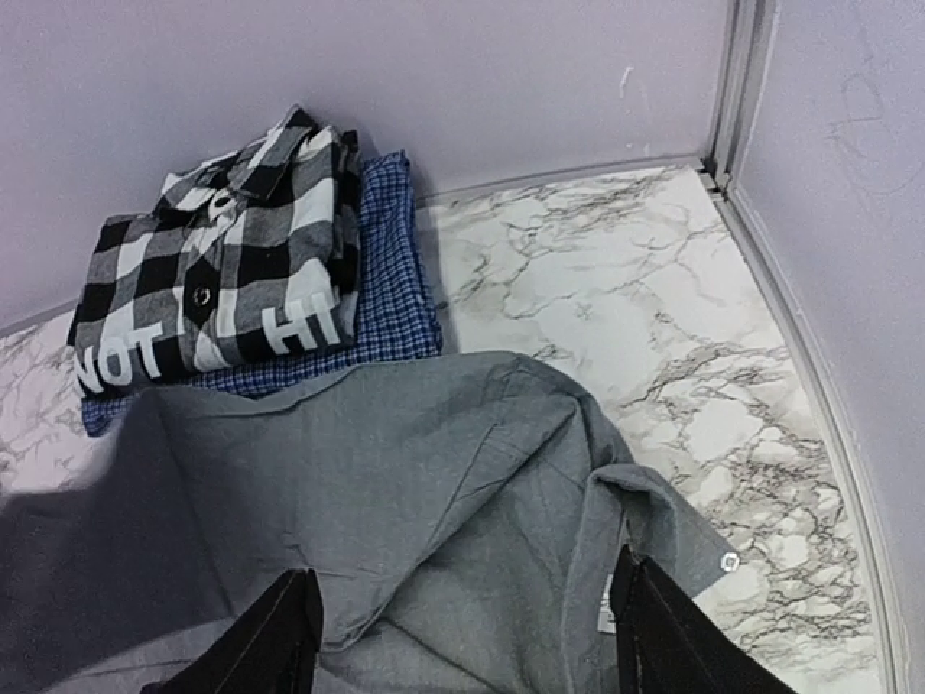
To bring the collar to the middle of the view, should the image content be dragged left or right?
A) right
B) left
A) right
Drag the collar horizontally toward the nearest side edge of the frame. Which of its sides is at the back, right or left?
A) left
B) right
B) right
